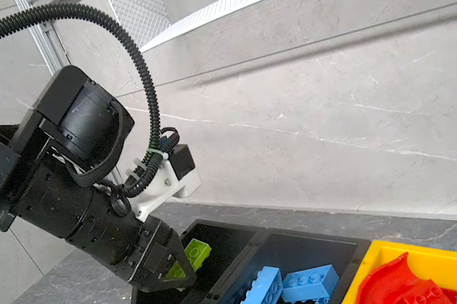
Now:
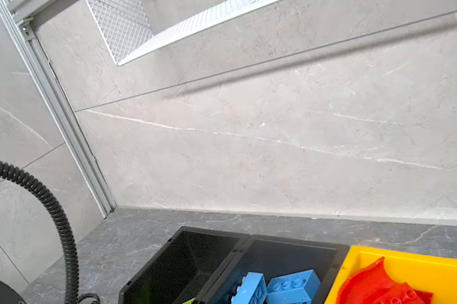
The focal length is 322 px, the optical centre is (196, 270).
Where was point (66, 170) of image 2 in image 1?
hidden
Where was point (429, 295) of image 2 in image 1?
[456, 293]
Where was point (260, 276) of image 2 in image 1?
[276, 271]
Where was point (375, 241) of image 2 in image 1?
[397, 237]
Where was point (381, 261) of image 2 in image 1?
[404, 256]
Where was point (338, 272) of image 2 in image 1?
[358, 268]
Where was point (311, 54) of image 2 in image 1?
[333, 41]
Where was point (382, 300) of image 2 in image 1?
[405, 297]
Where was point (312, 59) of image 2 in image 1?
[334, 47]
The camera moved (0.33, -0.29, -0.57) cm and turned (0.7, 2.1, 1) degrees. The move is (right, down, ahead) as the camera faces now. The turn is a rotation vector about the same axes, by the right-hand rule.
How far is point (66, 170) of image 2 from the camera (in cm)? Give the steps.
Same point in image 1: hidden, so can't triangulate
Estimated depth ≈ 81.3 cm
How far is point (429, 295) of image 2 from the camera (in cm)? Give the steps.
Same point in image 1: (456, 293)
Lens distortion: small
With the camera's turn undone = (456, 293) rotated by (-0.7, -2.1, -1) degrees = (438, 292)
Shift in x = 438 − 429 = 9 px, too small to triangulate
Estimated depth ≈ 30.4 cm
